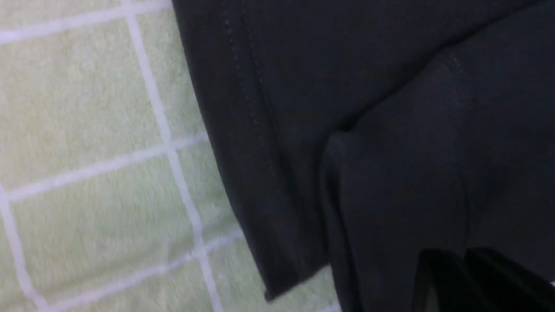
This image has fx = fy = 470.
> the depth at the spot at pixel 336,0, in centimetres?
Approximately 15.8 centimetres
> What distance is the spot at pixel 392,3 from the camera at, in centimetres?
Approximately 16.6 centimetres
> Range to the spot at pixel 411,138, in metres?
Approximately 0.177 metres
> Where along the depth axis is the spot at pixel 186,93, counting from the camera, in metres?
Approximately 0.147 metres
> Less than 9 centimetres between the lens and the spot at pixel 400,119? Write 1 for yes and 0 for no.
0
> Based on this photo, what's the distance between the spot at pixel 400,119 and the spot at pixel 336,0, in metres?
Approximately 0.049 metres
